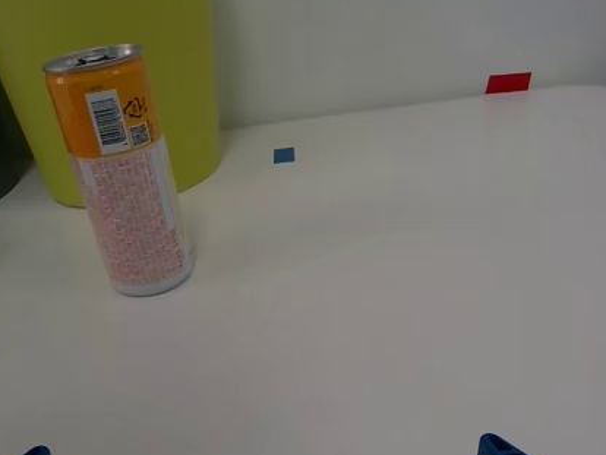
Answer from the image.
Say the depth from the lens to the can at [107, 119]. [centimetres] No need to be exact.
28 centimetres

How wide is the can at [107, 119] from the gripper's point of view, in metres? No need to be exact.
0.05 metres

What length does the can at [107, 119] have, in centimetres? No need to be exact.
14 centimetres

